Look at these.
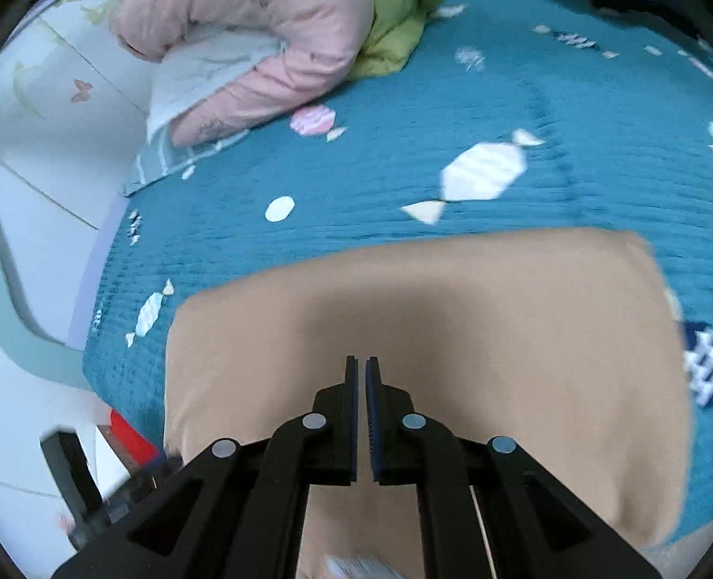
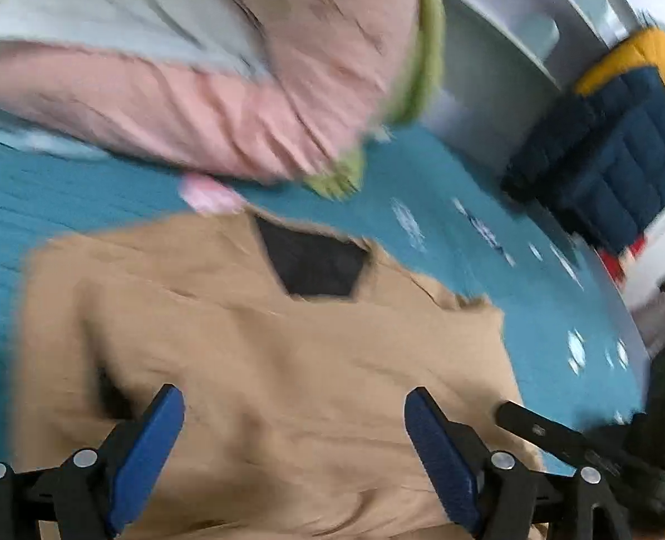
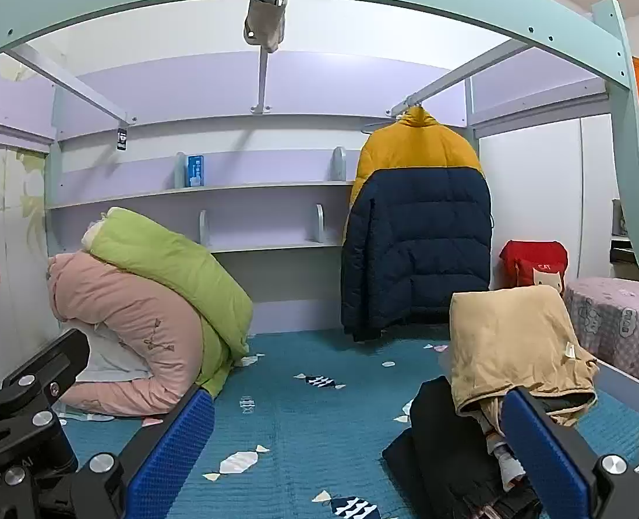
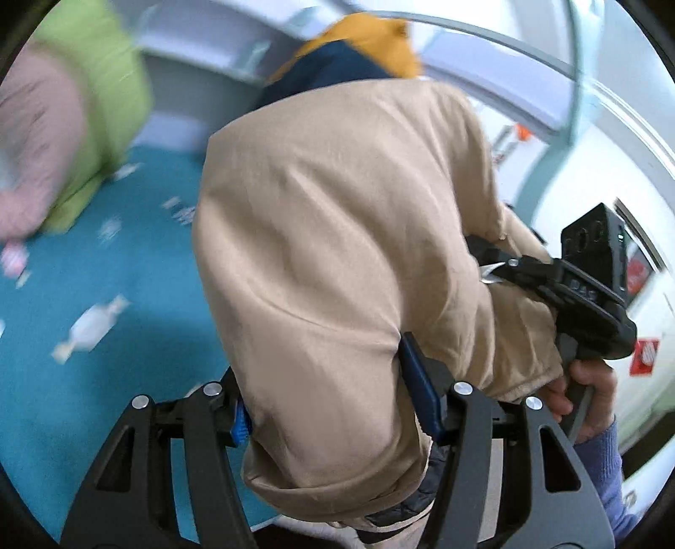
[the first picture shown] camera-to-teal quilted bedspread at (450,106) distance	28.3 centimetres
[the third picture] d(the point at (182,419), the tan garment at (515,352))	52.8 centimetres
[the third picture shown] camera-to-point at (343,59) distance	137.8 centimetres
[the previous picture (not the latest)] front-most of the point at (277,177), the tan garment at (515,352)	the tan garment at (515,352)
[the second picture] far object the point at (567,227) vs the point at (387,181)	the point at (567,227)
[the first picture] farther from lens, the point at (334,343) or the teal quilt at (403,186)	the teal quilt at (403,186)
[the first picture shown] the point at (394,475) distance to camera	6.3 centimetres
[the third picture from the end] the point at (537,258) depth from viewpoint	75.1 centimetres
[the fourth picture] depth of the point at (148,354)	32.6 centimetres
